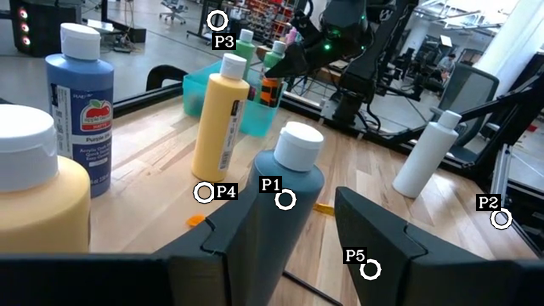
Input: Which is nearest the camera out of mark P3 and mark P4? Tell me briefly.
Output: Should be mark P4.
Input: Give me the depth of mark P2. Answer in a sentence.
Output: I'd estimate 605 millimeters.
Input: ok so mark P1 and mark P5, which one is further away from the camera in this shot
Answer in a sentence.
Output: It would be mark P1.
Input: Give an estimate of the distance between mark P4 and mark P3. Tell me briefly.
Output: approx 4396 millimeters
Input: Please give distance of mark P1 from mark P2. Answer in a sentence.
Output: The distance is about 675 millimeters.
